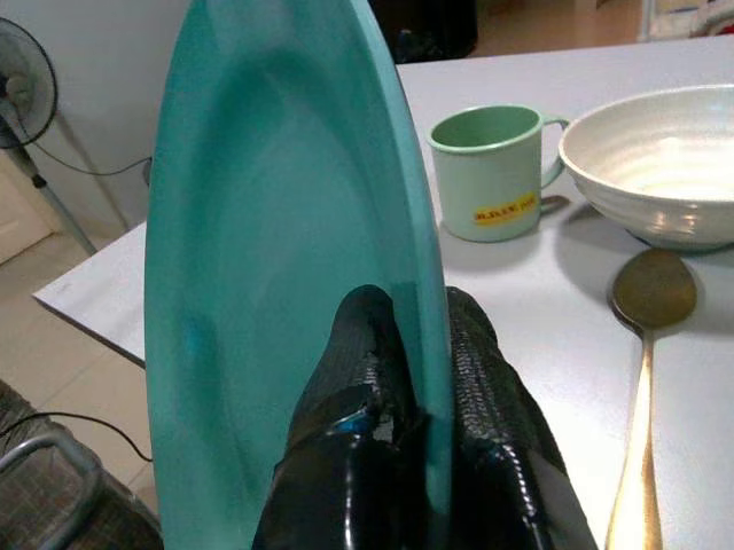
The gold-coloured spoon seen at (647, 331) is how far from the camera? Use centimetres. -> The camera is 27.3 centimetres from the gold-coloured spoon seen at (647, 331).
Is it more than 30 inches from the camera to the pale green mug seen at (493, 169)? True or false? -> False
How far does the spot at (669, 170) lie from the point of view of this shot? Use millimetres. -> 360 millimetres, roughly.
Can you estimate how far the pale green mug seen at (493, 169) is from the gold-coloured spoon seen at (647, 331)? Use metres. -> About 0.149 metres, straight-line.
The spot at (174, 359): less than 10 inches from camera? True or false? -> True
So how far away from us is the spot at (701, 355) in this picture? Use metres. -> Somewhere near 0.252 metres.
